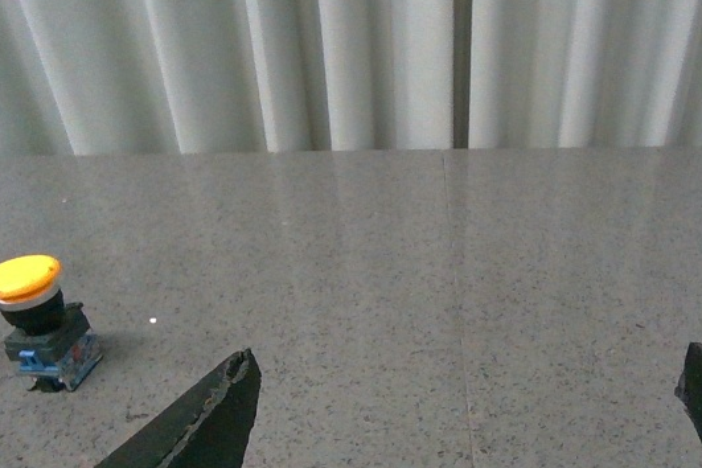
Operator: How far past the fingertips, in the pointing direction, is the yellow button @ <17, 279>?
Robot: 16.5 cm
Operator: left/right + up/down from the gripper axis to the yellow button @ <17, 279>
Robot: left by 22.8 cm / down by 9.2 cm
